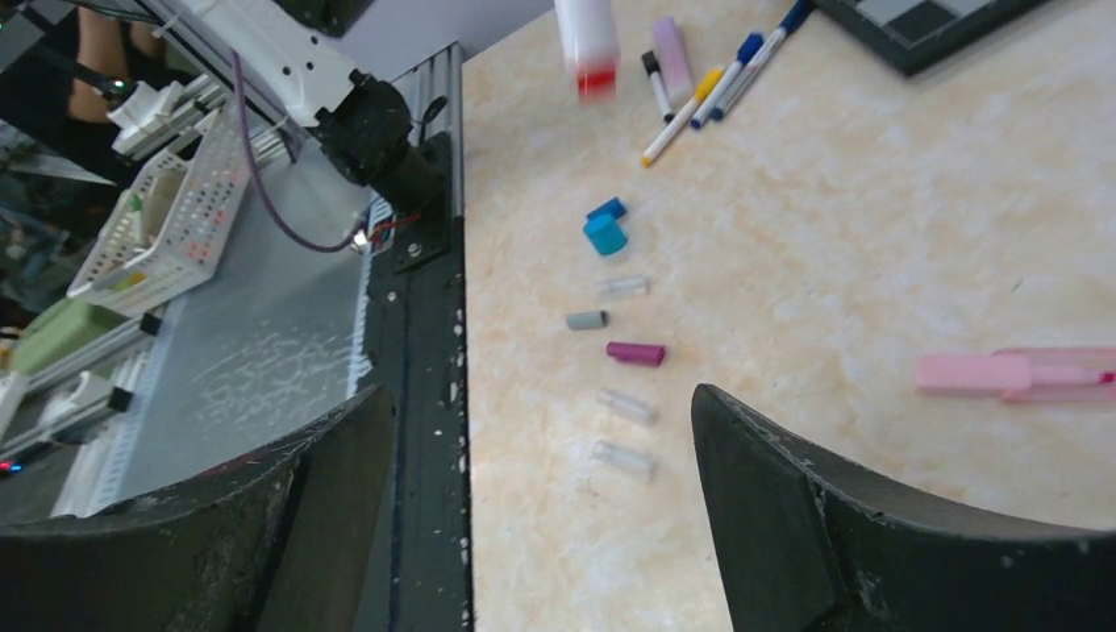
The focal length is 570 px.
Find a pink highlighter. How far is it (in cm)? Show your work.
Position in the image: (1016, 374)
Opposite edges: (1015, 349), (1016, 402)
Size in pixels = sqrt((1016 - 1015)^2 + (402 - 349)^2) = 53 px
Physical size: about 2.7 cm
Depth = focal length * physical size / size in pixels = 570 * 2.7 / 53 = 29.0 cm
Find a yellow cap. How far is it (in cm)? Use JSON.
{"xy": [711, 79], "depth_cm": 49.2}
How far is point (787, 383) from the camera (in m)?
0.34
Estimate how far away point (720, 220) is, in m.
0.43
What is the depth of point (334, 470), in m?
0.11
